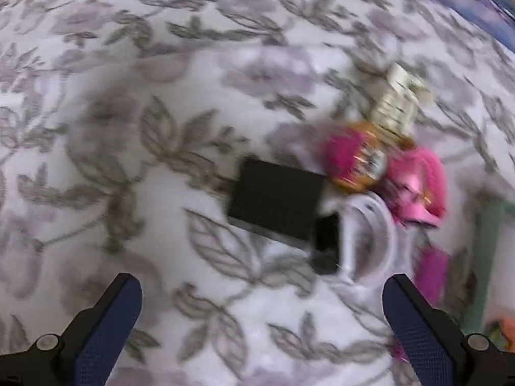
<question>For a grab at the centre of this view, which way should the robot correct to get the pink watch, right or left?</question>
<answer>right</answer>
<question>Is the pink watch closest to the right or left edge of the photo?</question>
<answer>right</answer>
